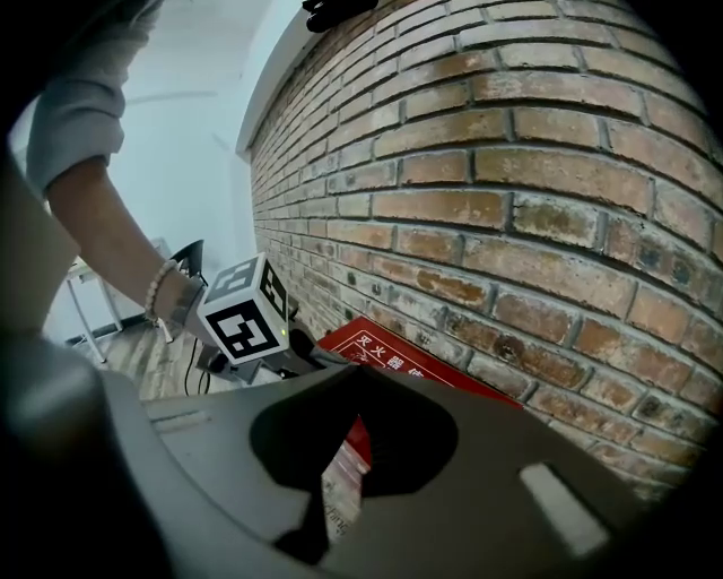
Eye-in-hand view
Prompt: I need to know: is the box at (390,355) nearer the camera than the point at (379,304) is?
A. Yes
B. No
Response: A

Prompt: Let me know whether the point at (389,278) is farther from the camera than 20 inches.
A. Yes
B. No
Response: B

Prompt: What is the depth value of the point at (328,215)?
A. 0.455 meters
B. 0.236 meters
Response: A

